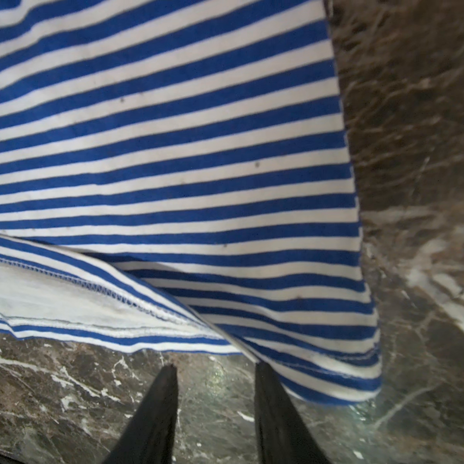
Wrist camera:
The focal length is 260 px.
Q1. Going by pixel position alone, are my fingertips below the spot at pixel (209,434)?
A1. no

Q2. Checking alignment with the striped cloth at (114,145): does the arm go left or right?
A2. left

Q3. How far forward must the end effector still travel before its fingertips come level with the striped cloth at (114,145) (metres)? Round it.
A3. 0.04

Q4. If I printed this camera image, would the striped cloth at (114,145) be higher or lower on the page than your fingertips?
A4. higher

